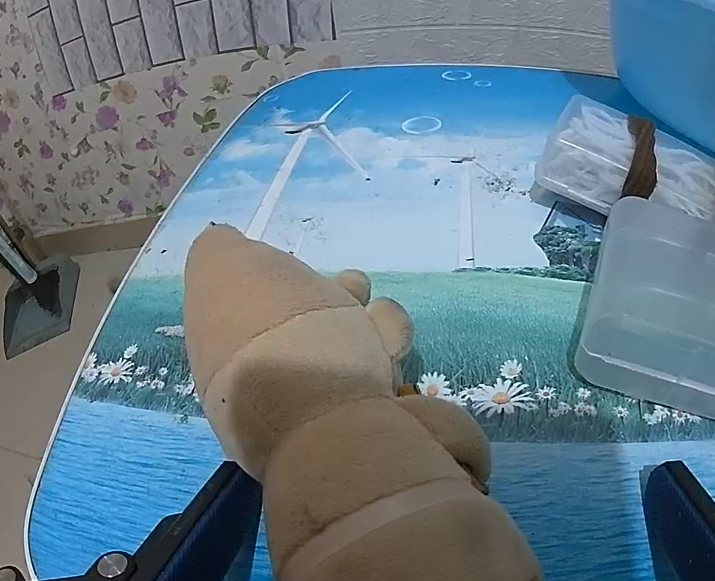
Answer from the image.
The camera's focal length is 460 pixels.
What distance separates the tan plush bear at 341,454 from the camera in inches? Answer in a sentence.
Its depth is about 2.9 in.

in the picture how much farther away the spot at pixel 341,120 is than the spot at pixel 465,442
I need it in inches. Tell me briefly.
6.6 in.

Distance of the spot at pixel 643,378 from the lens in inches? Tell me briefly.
Depth: 4.0 in.

